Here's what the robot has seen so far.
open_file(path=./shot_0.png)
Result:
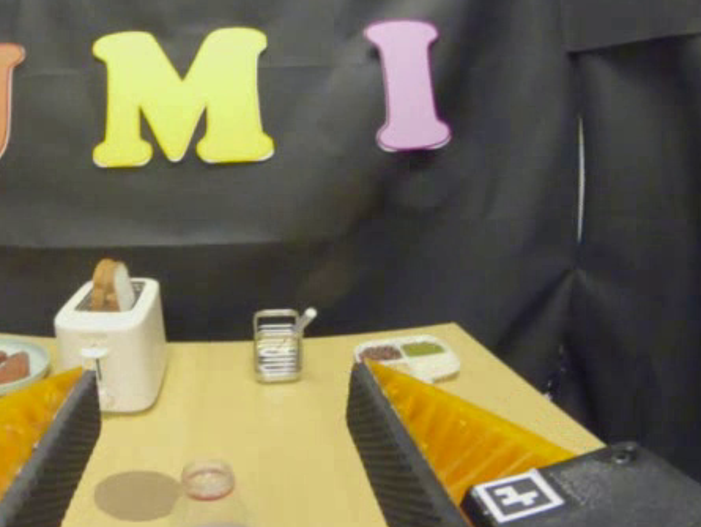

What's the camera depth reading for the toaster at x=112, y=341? roughly 59.3 centimetres
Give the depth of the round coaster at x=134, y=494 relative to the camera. roughly 45.8 centimetres
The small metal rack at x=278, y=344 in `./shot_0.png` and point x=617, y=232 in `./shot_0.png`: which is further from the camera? point x=617, y=232 in `./shot_0.png`
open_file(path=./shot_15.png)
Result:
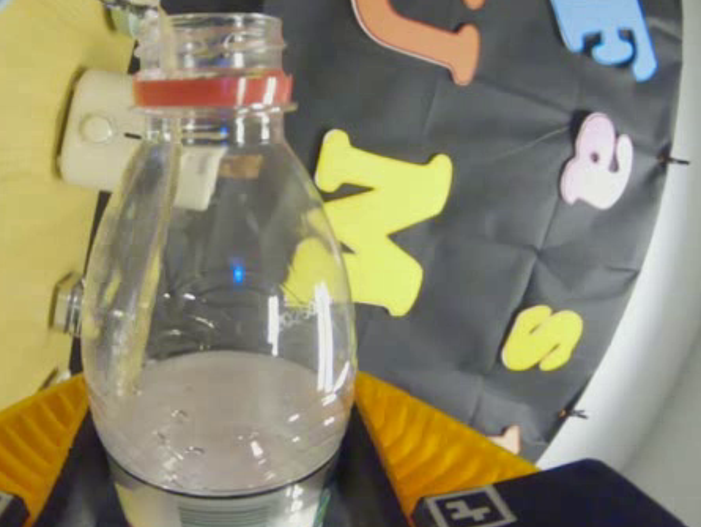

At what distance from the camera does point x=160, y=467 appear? roughly 9.8 centimetres
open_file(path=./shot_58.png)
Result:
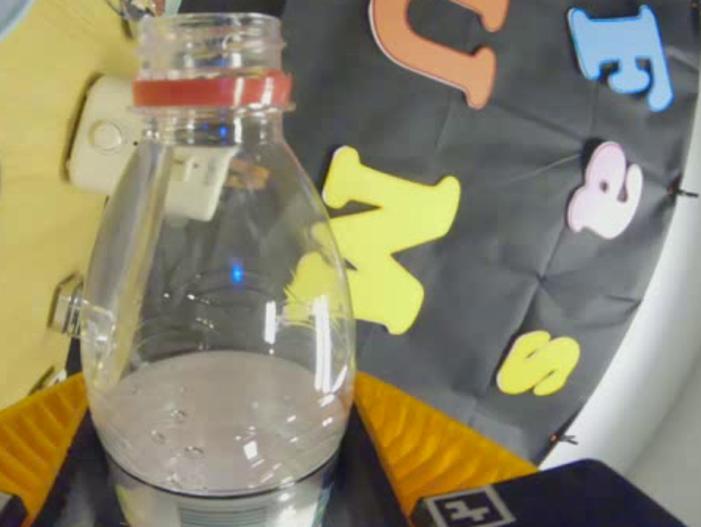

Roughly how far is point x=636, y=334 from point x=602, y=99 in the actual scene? roughly 80.9 centimetres
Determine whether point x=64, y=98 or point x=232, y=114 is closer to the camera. point x=232, y=114
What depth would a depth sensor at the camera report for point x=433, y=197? roughly 100.8 centimetres
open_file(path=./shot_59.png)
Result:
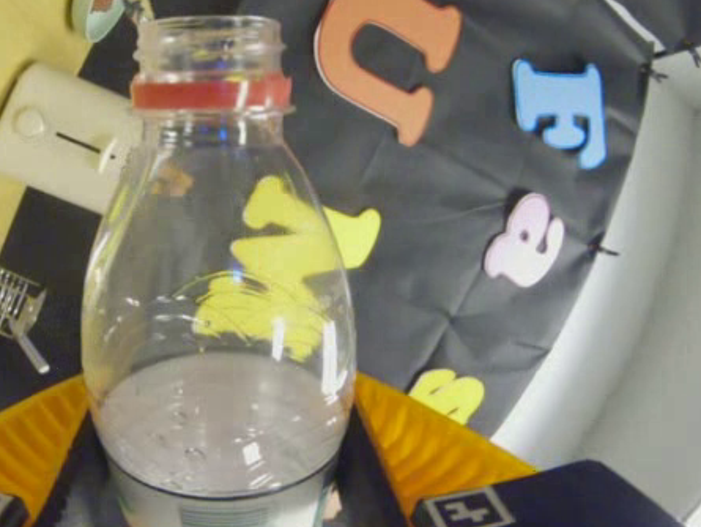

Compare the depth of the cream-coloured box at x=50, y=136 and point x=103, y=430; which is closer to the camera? point x=103, y=430
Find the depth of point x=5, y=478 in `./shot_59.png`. roughly 7.9 centimetres
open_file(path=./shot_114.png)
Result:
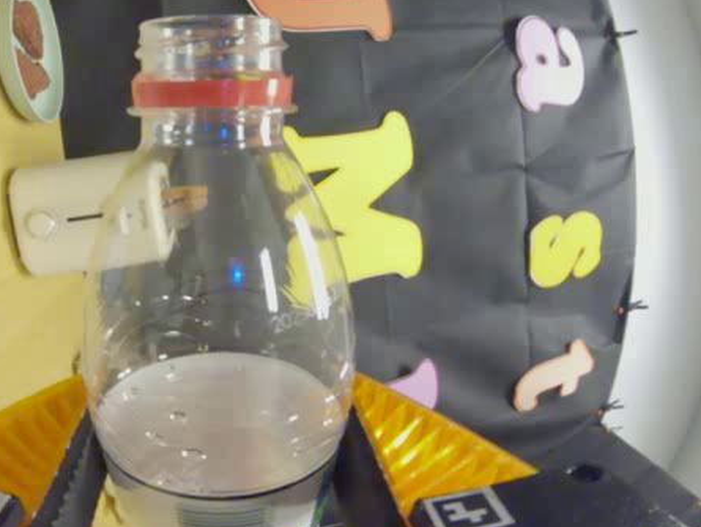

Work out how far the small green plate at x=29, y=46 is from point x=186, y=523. roughly 68.6 centimetres
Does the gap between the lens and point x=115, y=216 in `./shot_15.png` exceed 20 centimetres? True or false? false
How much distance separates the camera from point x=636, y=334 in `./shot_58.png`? roughly 142.3 centimetres
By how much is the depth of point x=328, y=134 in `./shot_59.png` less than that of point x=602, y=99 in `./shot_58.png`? 16.7 centimetres
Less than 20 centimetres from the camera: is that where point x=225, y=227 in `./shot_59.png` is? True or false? true
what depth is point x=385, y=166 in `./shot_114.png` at roughly 99.0 centimetres
